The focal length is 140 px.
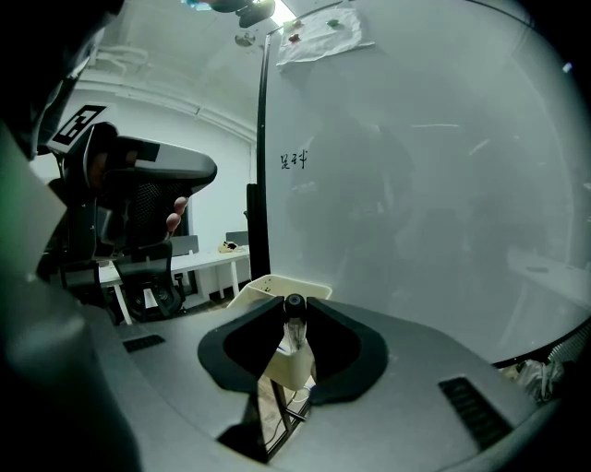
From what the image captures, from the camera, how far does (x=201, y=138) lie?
1.71m

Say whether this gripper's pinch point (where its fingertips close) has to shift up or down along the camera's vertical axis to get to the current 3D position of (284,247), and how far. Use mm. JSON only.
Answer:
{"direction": "up", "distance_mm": 30}

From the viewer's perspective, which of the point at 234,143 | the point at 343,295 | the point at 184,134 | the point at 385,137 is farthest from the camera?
the point at 234,143

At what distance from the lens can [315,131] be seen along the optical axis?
17.6cm

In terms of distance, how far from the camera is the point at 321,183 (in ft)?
0.59

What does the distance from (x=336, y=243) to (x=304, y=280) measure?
3.06 inches

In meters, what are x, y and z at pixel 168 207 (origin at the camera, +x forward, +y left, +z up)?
(0.110, 0.125, 0.025)

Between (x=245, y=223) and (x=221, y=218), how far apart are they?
462 mm

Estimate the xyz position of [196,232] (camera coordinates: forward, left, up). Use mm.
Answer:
(1774, 1420, 8)

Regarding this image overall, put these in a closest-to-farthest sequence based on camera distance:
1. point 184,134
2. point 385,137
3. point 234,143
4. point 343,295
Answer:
1. point 385,137
2. point 343,295
3. point 184,134
4. point 234,143

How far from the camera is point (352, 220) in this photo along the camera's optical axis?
165 mm

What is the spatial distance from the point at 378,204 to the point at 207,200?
2318mm

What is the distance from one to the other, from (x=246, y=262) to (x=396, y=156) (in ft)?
7.72

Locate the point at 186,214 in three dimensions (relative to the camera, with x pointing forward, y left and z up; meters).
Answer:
(1.797, 1.626, 0.287)

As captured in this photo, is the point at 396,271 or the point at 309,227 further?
the point at 309,227

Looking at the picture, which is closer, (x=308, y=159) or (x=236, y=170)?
(x=308, y=159)

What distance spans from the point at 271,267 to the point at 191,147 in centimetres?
244.6

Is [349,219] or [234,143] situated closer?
[349,219]

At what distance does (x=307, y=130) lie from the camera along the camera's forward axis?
7.17 inches

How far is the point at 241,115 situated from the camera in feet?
6.85

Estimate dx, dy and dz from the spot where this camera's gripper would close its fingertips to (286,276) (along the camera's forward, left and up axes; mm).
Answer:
(119, 7, -18)

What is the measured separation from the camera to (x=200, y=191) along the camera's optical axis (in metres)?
1.82

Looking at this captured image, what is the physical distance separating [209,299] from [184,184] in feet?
7.53

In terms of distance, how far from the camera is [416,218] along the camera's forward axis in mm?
126

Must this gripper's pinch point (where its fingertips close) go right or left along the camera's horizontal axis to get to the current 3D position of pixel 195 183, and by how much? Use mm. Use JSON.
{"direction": "left", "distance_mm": 93}

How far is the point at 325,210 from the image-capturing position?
182 mm

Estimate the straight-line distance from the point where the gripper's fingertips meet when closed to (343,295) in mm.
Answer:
107
